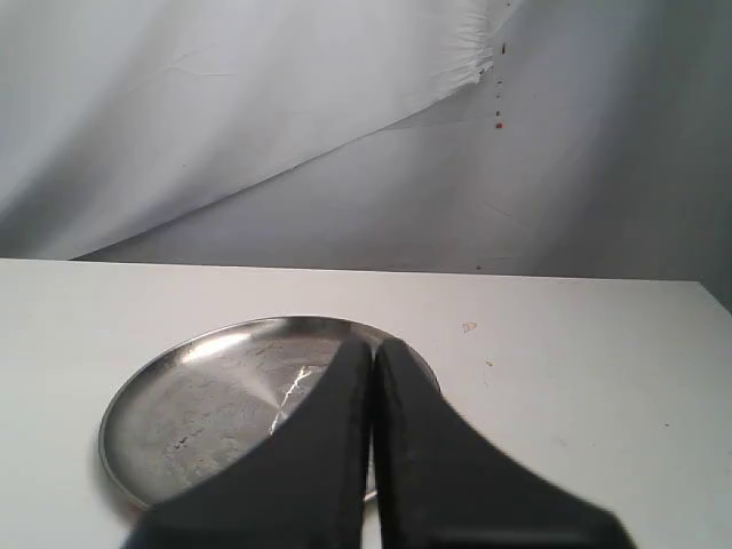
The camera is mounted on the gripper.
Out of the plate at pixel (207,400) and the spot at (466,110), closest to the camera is the plate at pixel (207,400).
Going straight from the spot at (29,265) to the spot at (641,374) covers 0.731 meters.
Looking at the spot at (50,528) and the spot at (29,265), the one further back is the spot at (29,265).
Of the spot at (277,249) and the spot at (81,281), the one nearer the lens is the spot at (81,281).
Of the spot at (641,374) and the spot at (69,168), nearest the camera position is the spot at (641,374).
